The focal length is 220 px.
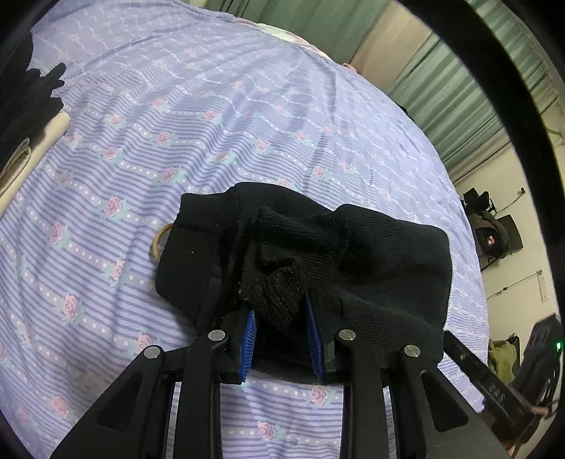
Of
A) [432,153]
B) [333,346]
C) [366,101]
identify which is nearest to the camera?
[333,346]

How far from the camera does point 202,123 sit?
0.759 feet

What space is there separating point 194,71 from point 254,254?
1.201ft

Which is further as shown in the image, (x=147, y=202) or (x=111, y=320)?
(x=147, y=202)

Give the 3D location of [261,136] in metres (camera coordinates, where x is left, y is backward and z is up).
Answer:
(0.024, -0.263, 0.135)

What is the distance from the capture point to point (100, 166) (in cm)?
16.1

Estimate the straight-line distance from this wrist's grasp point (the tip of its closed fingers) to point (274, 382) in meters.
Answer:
0.088

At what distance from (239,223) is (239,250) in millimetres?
16

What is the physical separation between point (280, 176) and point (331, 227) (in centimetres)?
13.9

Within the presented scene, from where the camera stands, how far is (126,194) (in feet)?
0.547

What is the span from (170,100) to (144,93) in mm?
51

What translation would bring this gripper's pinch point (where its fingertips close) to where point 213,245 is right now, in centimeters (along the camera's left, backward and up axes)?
(4.1, 0.0, 3.1)

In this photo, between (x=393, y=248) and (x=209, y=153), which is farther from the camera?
(x=209, y=153)

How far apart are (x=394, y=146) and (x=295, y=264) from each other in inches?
21.60

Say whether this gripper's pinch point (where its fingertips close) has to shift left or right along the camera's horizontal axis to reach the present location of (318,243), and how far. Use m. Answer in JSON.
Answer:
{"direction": "right", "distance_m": 0.023}

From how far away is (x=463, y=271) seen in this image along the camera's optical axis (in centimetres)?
42.8

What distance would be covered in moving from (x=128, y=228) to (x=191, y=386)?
0.524ft

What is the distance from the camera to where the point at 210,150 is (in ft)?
0.724

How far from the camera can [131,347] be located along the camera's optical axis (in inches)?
4.87

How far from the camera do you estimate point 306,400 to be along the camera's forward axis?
0.505 feet

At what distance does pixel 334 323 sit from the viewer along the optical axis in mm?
86

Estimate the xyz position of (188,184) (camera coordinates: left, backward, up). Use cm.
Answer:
(8.9, -19.5, 5.4)

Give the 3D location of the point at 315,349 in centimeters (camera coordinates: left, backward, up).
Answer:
(-1.4, -7.7, -4.3)

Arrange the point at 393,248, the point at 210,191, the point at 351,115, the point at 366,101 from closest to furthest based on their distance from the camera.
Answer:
the point at 393,248
the point at 210,191
the point at 351,115
the point at 366,101

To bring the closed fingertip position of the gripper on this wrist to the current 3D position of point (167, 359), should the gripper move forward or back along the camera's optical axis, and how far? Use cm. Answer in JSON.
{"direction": "back", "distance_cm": 6.7}

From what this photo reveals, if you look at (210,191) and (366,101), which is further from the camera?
(366,101)

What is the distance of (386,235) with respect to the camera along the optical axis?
0.142 m
